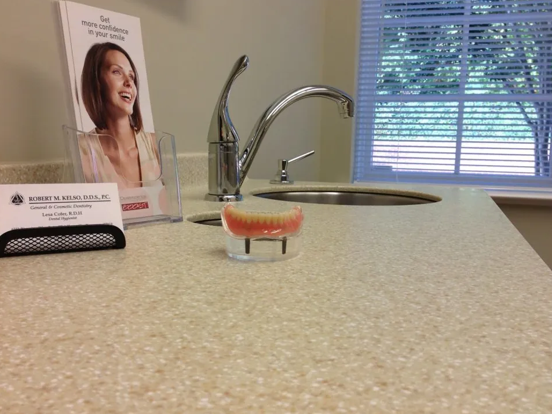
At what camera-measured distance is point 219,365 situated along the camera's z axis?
24 cm

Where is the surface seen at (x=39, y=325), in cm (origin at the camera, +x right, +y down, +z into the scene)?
(-15, 8, 29)

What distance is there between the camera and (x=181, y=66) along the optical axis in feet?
3.49

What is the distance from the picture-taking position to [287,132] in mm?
1885

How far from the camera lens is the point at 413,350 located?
262 millimetres

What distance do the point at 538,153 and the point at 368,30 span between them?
41.7 inches

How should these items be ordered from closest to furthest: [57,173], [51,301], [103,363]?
[103,363]
[51,301]
[57,173]

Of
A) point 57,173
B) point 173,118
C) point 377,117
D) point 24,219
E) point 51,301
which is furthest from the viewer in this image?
point 377,117

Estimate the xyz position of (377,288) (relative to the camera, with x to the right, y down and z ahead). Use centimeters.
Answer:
(8, 7, 37)

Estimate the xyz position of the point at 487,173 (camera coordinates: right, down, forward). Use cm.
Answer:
(109, -17, 233)

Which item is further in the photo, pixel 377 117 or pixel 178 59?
pixel 377 117

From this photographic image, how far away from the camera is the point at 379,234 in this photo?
1.96 feet

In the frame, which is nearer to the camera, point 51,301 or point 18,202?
point 51,301

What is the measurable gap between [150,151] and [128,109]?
0.23 feet

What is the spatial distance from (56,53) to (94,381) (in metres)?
0.63

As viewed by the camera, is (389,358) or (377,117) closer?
(389,358)

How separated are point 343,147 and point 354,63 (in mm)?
410

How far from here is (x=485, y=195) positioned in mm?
1090

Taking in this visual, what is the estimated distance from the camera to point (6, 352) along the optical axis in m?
0.25

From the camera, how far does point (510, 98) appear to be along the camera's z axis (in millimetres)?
2261

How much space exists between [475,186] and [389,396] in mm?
2314

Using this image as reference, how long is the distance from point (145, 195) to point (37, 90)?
0.23 metres

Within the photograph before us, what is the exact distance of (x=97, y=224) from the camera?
0.50 m
